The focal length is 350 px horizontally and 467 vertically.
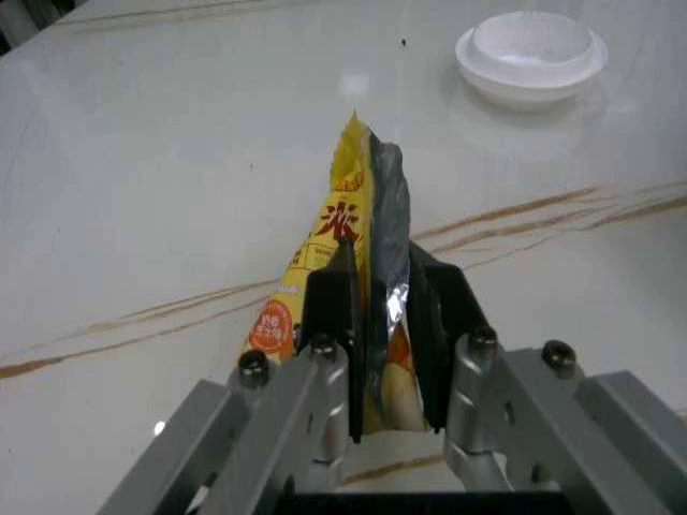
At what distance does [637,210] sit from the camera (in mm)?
179

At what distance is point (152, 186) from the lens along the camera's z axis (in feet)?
0.75

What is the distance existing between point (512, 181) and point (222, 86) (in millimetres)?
236

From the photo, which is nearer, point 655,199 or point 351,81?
point 655,199

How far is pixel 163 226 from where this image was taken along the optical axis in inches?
8.07

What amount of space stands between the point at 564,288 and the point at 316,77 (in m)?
0.22

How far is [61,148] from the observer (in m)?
0.27

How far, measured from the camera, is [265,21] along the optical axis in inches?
14.63

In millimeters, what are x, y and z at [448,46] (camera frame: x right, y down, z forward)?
(93, -139, 299)

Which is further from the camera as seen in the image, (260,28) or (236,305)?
(260,28)

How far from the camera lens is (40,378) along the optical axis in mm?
157

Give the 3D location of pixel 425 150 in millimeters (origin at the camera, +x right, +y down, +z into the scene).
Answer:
(54, -53, 222)

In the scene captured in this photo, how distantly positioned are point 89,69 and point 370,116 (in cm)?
29.7

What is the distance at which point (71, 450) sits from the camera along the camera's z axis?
5.43 inches

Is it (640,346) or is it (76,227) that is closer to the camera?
(640,346)

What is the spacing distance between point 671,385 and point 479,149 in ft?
0.42

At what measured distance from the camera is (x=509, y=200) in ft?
0.63
